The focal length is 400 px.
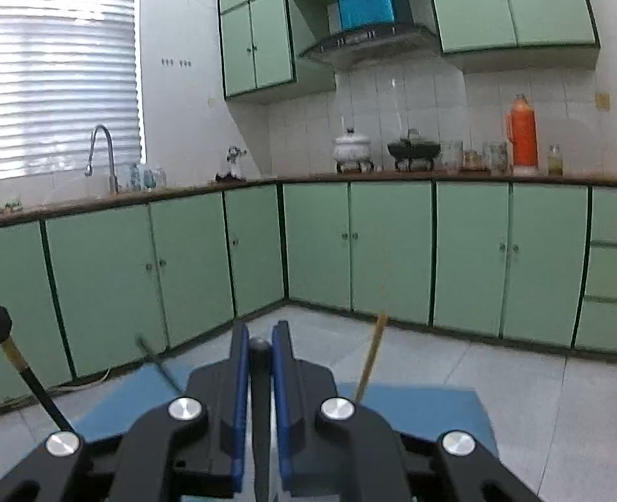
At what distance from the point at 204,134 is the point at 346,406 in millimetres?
2551

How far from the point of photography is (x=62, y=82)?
163.6cm

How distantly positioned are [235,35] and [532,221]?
211.1 cm

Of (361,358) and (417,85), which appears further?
(417,85)

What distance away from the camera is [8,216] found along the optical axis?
1.13 m

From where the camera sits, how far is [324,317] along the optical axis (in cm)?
220.6

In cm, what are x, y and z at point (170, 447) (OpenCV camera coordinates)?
(-2.5, 3.8, 6.5)

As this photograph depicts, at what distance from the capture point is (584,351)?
138.2cm

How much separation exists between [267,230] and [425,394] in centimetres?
173.9

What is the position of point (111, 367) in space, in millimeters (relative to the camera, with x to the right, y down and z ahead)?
(-839, 515, 1506)

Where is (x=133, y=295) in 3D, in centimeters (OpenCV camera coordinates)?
(-74.2, 19.5, 156.2)

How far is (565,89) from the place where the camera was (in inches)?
63.57

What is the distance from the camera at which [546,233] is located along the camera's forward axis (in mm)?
1420

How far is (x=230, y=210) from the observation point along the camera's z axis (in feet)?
6.50

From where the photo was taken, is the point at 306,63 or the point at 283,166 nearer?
the point at 306,63

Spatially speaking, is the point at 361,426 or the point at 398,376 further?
the point at 398,376

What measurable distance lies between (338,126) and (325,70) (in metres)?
0.38

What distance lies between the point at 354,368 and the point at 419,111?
58.47 inches

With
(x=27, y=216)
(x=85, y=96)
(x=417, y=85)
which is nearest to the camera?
(x=27, y=216)

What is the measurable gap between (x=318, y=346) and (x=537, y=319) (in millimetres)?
1033

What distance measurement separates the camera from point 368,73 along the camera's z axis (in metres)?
2.30

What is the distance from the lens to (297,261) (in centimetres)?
228.9

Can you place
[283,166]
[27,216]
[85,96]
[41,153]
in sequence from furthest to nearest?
[283,166], [85,96], [41,153], [27,216]
